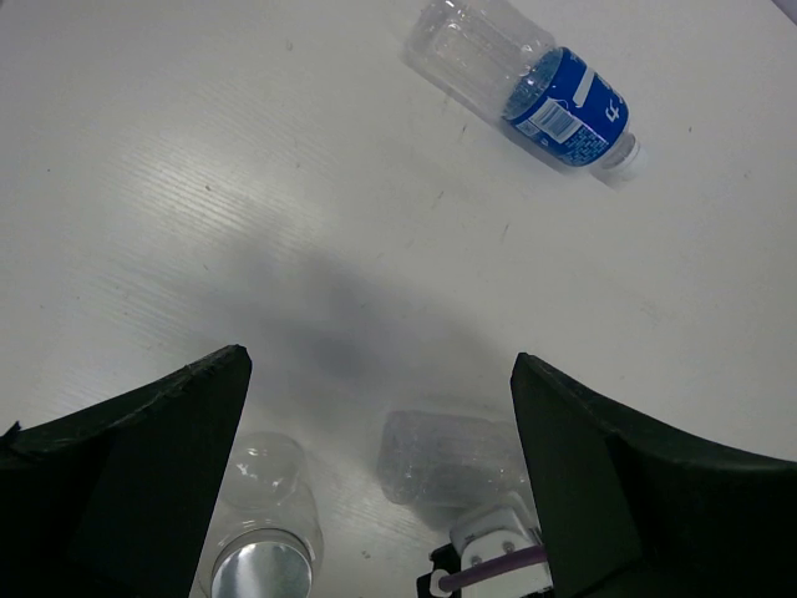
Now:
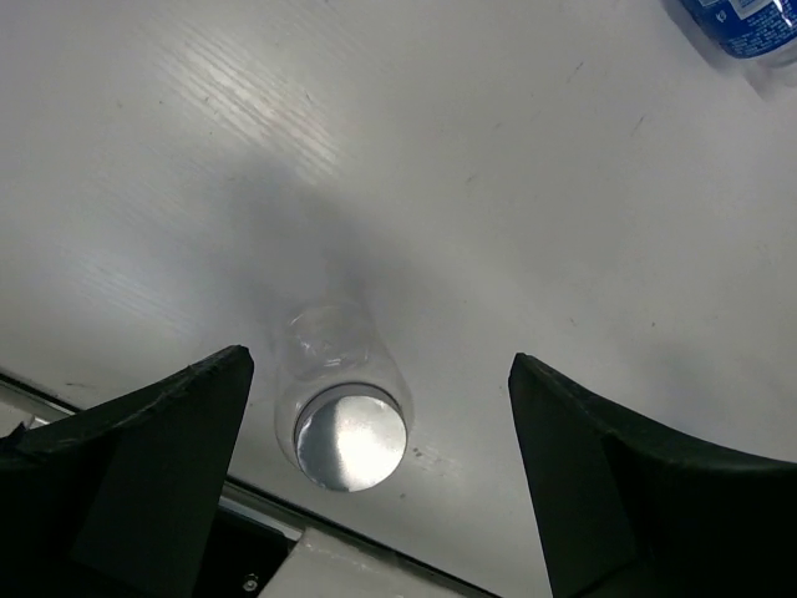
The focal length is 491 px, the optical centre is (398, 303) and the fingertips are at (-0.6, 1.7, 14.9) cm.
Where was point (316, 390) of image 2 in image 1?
[240, 530]
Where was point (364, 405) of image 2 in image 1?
[278, 555]
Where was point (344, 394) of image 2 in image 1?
[263, 539]
